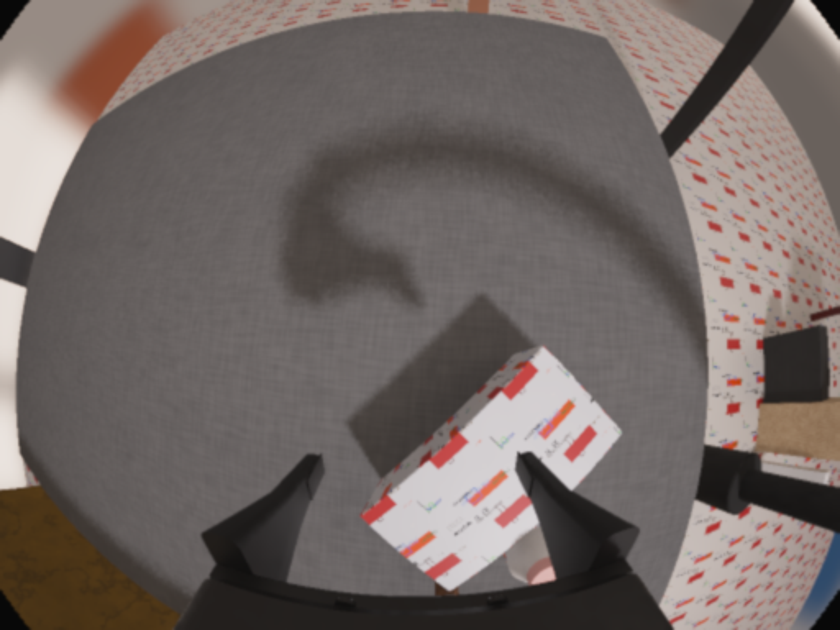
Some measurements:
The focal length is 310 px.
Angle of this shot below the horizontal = 78 degrees
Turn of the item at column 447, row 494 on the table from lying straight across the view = 44 degrees
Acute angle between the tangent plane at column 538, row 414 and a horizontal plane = 0 degrees
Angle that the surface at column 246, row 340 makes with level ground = 0 degrees
